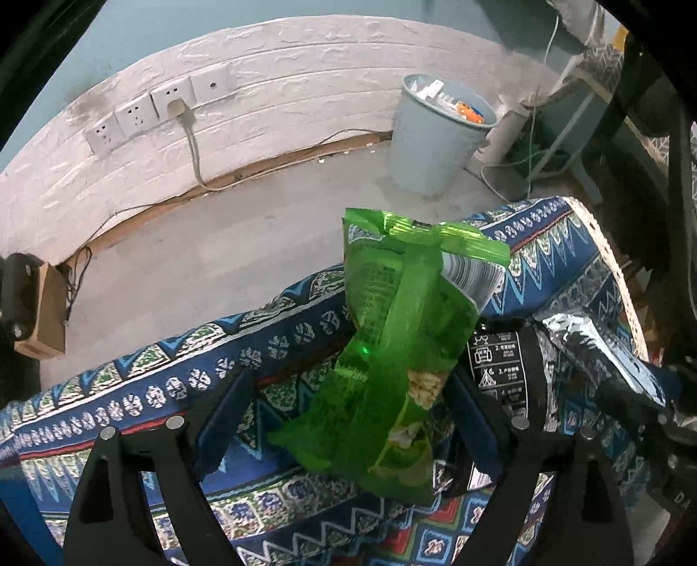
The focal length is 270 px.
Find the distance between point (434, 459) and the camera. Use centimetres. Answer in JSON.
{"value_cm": 12.7}

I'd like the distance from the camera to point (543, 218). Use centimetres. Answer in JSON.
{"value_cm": 17.8}

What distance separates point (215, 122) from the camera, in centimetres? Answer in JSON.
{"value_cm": 45.3}

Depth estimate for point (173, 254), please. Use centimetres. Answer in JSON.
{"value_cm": 54.3}

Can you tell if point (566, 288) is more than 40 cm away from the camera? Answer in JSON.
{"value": false}

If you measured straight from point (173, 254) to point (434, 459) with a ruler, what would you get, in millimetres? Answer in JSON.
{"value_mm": 655}

